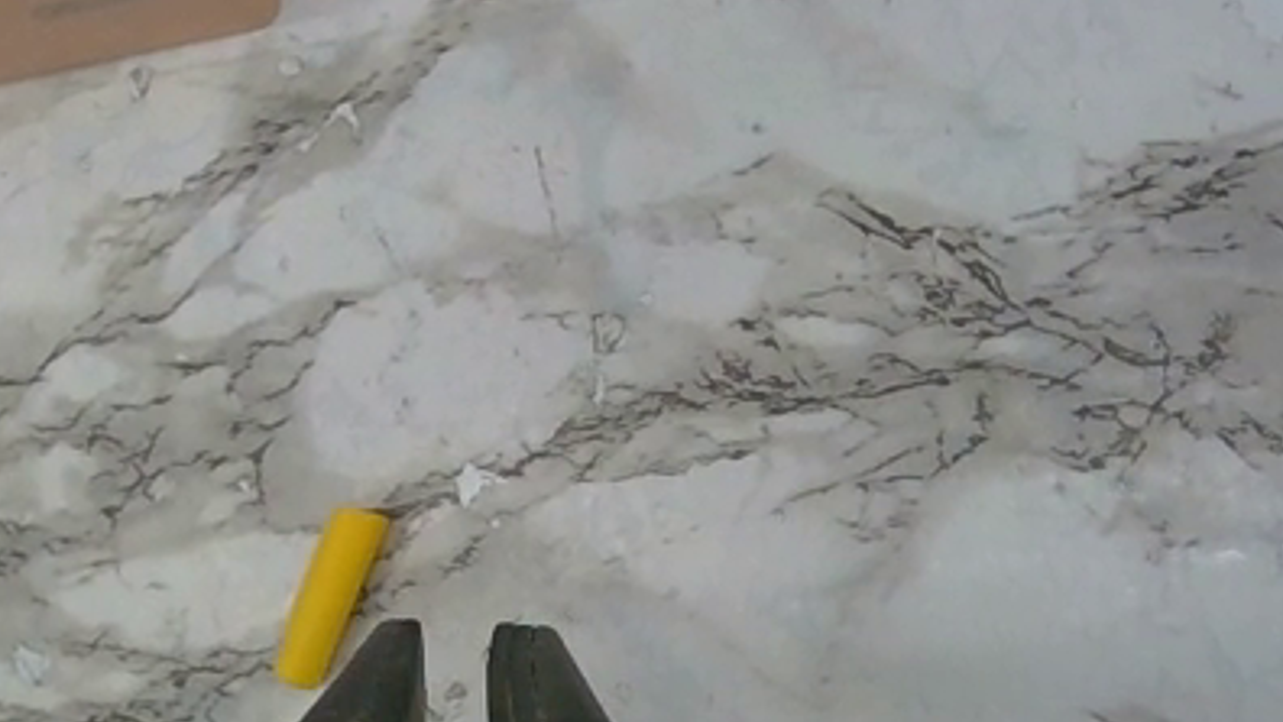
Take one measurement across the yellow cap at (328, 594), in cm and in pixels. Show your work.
Physical size: about 4.2 cm
Opposite edges: (290, 684), (365, 509)
Size in the image = sqrt((365 - 290)^2 + (684 - 509)^2) = 190 px
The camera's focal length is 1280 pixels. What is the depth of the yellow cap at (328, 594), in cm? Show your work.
Distance from the camera = focal length * physical size / size in the image = 1280 * 4.2 / 190 = 28.3 cm
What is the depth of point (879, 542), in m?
0.246
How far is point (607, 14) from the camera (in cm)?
27.2
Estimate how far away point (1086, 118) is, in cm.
23.9
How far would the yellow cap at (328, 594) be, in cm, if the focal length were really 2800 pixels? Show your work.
Distance from the camera = focal length * physical size / size in the image = 2800 * 4.2 / 190 = 61.9 cm
